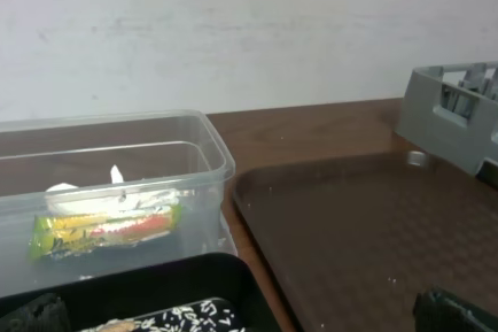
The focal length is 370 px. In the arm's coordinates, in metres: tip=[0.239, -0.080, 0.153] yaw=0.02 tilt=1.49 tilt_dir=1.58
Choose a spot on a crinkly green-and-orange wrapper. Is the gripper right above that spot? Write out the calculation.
Crinkly green-and-orange wrapper: pixel (69, 234)
Spot straight below the gripper: below the image
Offset right in the image ~ -0.110 m
Offset up in the image ~ 0.136 m
Image right, in the arm's axes = (cos(yaw), sin(yaw)) = (cos(0.02), sin(0.02)) = (1.000, 0.020)
Image up, in the arm's axes = (-sin(yaw), cos(yaw)) = (-0.020, 1.000)
Move = offset right * image right + offset up * image up = -0.110 * (1.000, 0.020) + 0.136 * (-0.020, 1.000) = (-0.113, 0.134) m
Goal = tip + move = (0.239, -0.080) + (-0.113, 0.134) = (0.126, 0.054) m
Length of the move = sqrt((-0.113)**2 + 0.134**2) = 0.175 m
Lined up (within 0.02 m)? 0.175 >= 0.02, so no
